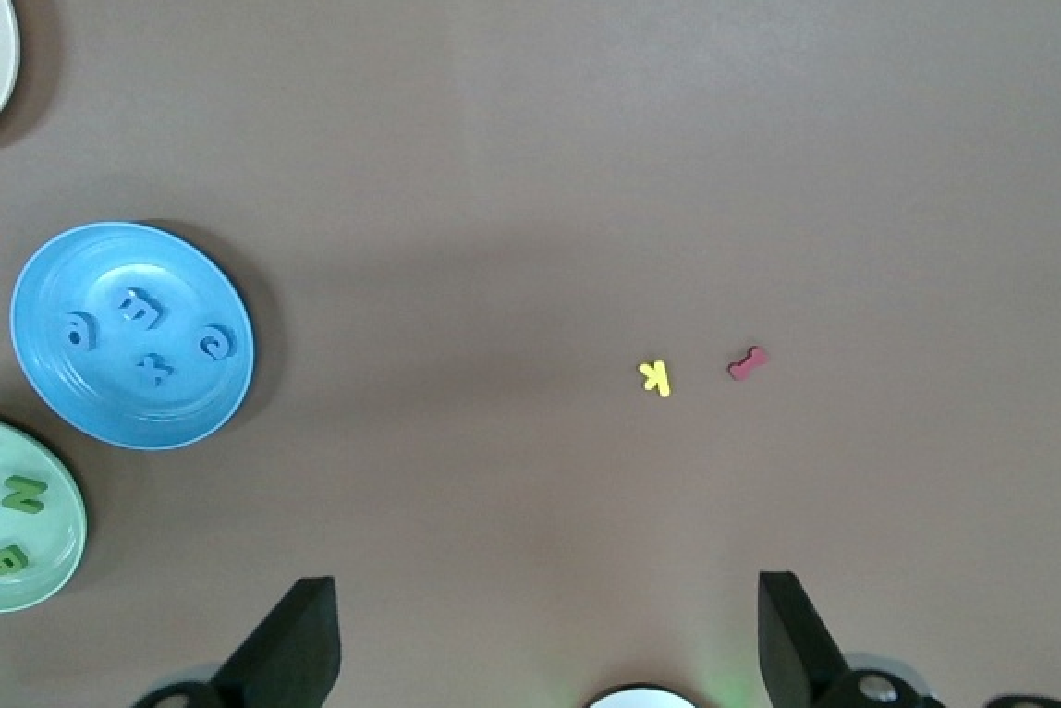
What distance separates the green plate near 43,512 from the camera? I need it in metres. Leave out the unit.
0.648
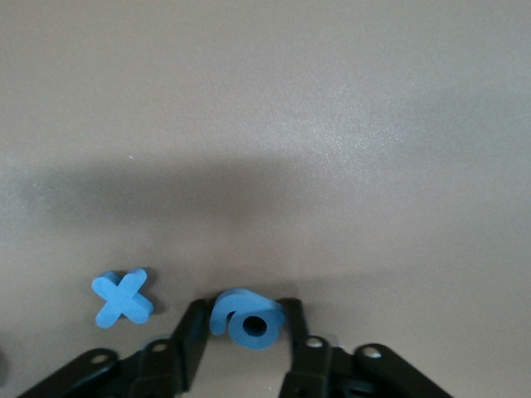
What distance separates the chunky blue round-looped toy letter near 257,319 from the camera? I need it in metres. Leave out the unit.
0.154
